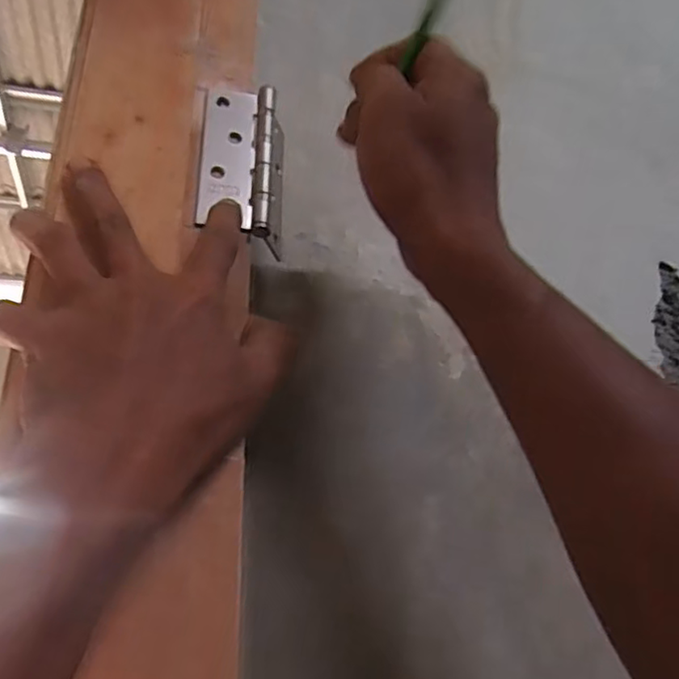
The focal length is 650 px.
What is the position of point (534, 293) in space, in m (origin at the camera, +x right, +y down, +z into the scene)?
(0.077, -0.018, 0.254)

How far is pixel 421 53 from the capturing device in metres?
0.31

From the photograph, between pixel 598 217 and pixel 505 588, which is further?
pixel 598 217

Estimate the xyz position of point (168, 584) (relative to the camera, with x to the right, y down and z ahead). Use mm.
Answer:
(-71, 102, 268)

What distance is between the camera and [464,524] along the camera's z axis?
0.36 metres

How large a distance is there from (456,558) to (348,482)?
72 millimetres

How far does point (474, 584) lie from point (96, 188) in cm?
28.6

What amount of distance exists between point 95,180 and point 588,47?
0.48 m

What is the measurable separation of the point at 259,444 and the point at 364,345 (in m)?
0.09

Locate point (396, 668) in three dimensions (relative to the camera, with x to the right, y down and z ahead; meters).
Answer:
(0.029, 0.167, 0.328)

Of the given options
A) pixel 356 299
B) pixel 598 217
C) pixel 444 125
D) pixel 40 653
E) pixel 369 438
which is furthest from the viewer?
pixel 598 217

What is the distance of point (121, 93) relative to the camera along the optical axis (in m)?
0.37

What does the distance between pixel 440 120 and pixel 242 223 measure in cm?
12.8

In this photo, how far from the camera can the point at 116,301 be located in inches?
10.89

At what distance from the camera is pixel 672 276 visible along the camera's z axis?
19.57 inches

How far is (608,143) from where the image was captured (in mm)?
543

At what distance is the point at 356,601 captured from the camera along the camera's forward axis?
1.113 feet

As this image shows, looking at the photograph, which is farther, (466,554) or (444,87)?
(466,554)

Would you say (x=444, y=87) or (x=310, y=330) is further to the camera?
(x=310, y=330)

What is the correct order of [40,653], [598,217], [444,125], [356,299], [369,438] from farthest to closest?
[598,217]
[356,299]
[369,438]
[444,125]
[40,653]

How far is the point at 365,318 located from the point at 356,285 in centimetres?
2.7

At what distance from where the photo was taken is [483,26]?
58.4cm

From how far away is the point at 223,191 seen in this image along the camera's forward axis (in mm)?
361
